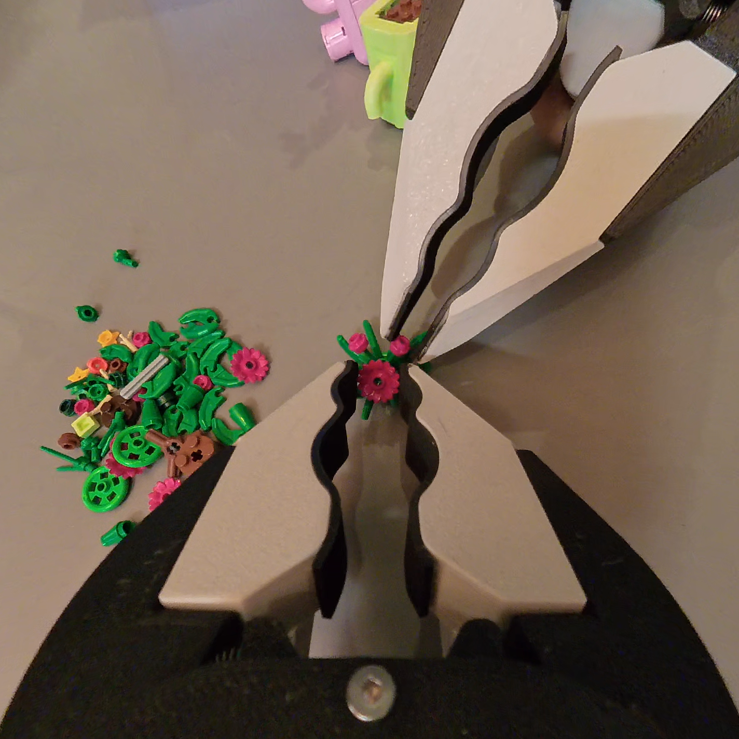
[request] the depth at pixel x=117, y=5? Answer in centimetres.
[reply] 30.7
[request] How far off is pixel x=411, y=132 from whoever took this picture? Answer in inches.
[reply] 4.8
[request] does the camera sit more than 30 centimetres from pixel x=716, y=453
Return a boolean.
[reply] false
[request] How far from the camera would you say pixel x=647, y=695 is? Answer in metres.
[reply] 0.049
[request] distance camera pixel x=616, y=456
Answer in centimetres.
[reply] 14.5
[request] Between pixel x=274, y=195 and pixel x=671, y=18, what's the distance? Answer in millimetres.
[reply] 165
